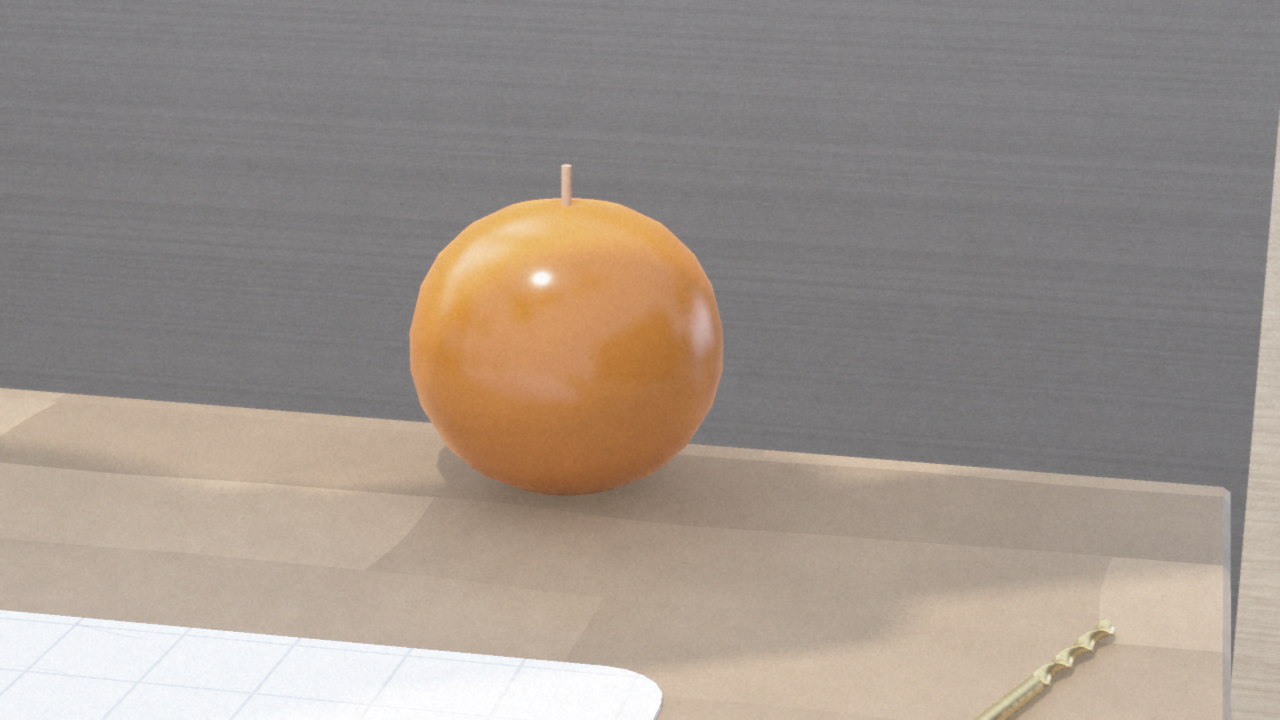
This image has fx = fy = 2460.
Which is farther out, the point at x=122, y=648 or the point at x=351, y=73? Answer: the point at x=351, y=73
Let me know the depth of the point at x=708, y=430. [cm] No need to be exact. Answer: about 85 centimeters
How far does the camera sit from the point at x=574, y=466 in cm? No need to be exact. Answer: about 61 centimeters
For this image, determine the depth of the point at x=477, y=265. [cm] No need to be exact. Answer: about 61 centimeters
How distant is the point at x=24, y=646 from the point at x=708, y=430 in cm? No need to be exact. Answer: about 35 centimeters
